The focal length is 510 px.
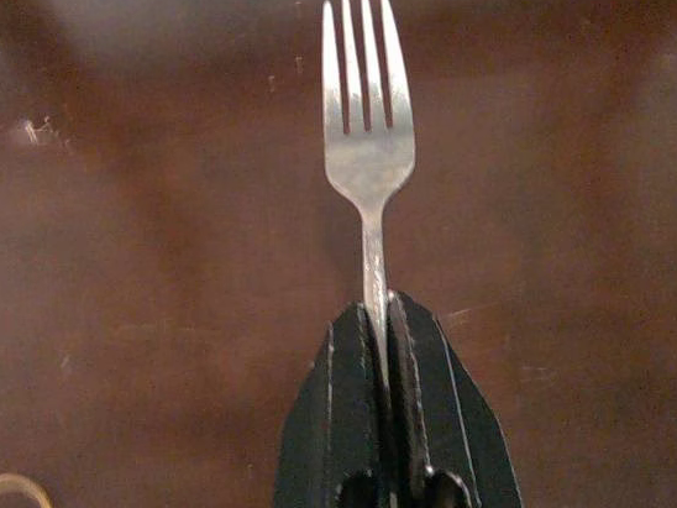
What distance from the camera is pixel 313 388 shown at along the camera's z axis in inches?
3.16

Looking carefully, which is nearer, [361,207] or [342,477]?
[342,477]

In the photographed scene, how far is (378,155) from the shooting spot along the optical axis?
121mm

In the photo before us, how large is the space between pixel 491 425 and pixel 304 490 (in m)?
0.03

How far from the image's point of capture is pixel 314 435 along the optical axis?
7.4 cm

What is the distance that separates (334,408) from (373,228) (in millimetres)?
49

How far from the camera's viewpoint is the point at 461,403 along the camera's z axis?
7.5cm

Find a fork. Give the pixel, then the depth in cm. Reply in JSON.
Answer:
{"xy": [366, 140], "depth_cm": 12.3}

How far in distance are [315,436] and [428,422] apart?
0.02m

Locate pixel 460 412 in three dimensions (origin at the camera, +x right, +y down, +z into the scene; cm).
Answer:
(1.8, 2.3, 7.4)

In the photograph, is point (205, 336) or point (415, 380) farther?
point (205, 336)

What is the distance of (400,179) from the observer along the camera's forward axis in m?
0.12

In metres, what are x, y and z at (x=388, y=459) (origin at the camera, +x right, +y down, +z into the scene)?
(0.007, 0.030, 0.073)

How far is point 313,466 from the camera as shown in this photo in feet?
0.23

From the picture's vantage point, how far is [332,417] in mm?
74

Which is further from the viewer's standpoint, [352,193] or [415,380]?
[352,193]

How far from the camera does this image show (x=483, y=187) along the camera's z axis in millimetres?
181

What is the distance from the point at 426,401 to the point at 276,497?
0.082ft
